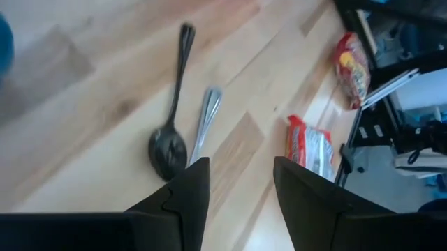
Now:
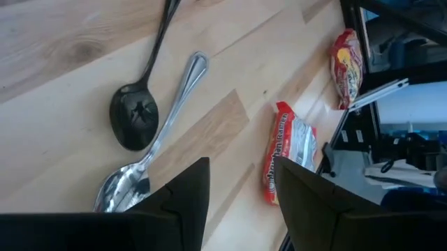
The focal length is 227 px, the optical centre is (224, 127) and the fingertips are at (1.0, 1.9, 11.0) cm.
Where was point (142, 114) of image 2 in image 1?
[174, 153]
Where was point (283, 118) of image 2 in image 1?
[295, 131]
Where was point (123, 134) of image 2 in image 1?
[161, 170]
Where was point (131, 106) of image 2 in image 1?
[165, 147]
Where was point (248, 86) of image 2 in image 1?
[259, 105]
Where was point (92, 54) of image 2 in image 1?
[129, 109]
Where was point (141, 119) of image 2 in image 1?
[175, 158]
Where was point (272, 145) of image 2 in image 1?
[289, 157]
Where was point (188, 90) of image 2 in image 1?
[208, 122]
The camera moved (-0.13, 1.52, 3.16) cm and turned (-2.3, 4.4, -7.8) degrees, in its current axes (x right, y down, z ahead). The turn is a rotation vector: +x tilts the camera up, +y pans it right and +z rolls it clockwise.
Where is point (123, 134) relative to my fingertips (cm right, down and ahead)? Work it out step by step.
Match in image 1: (161, 170)
Lens distortion: small
Without the rotation = (161, 170) rotated by (2.3, -4.4, 7.8) degrees = (137, 151)
Shift in y = 151 − 134 = 17 px
Pixels from centre = 151 − 127 = 24 px
Depth = (focal length × move down − pixels from centre × move ahead) ÷ shift = (227 × 1.52 − 24 × 3.16) ÷ 17 = (345.04 − 75.84) ÷ 17 = 269.2 ÷ 17 = 15.8 cm
Right of the camera = (x − centre x) × depth ÷ focal length = (123 − 224) × 15.8 ÷ 227 = -7.0 cm
Down from the camera = (y − centre y) × depth ÷ focal length = (134 − 127) × 15.8 ÷ 227 = 0.5 cm
From the fingertips = (right, down, depth) − fingertips = (-7.0, 0.5, 15.8) − (1.0, 1.9, 11.0) = (-8.0, -1.4, 4.8) cm
Between the fingers? no
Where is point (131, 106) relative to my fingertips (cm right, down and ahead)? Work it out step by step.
Match in image 1: (165, 147)
Lens distortion: small
Without the rotation = (165, 147) rotated by (2.3, -4.4, 7.8) degrees = (145, 129)
Shift in y = 129 − 106 = 23 px
Pixels from centre = 129 − 127 = 2 px
Depth = (focal length × move down − pixels from centre × move ahead) ÷ shift = (227 × 1.52 − 2 × 3.16) ÷ 23 = (345.04 − 6.32) ÷ 23 = 338.72 ÷ 23 = 14.7 cm
Right of the camera = (x − centre x) × depth ÷ focal length = (131 − 224) × 14.7 ÷ 227 = -6.0 cm
Down from the camera = (y − centre y) × depth ÷ focal length = (106 − 127) × 14.7 ÷ 227 = -1.4 cm
From the fingertips = (right, down, depth) − fingertips = (-6.0, -1.4, 14.7) − (1.0, 1.9, 11.0) = (-7.0, -3.3, 3.7) cm
Between the fingers? no
